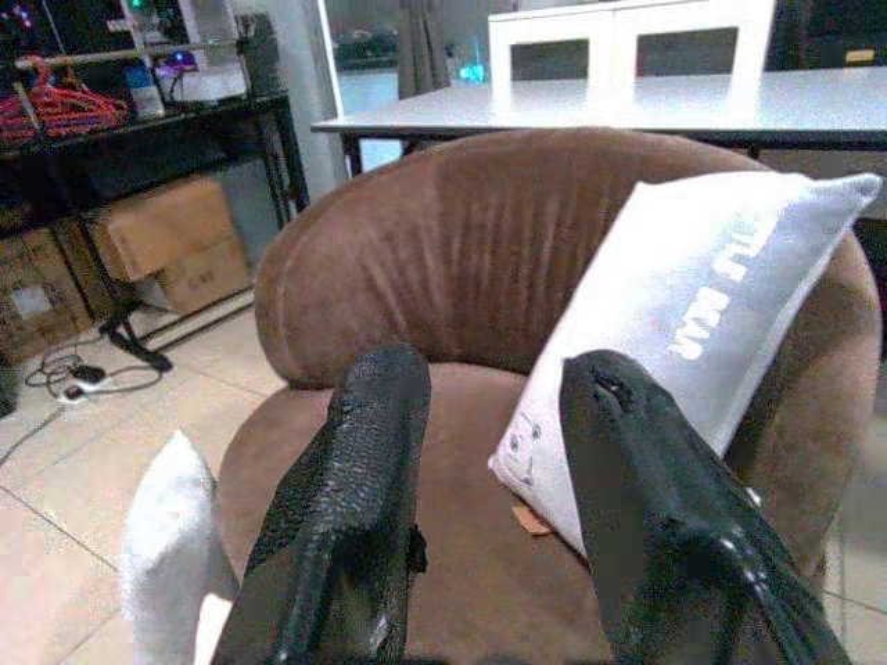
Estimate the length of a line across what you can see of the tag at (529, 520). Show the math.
Actual span ~ 5.0 cm
Endpoints: (513, 506), (545, 534)
Span in the image = sqrt((545 - 513)**2 + (534 - 506)**2) = 43 px
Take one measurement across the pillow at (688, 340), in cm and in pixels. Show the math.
Actual span ~ 21.4 cm
Endpoints: (582, 278), (758, 382)
Span in the image = sqrt((758 - 582)**2 + (382 - 278)**2) = 204 px
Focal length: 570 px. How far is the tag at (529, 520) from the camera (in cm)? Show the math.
Distance = focal length * actual span / span in the image = 570 * 5.0 / 43 = 66.3 cm
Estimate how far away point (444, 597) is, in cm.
58.5
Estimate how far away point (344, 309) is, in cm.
94.6
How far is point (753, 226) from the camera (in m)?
0.507
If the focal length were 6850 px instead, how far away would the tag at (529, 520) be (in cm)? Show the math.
Distance = focal length * actual span / span in the image = 6850 * 5.0 / 43 = 796.5 cm
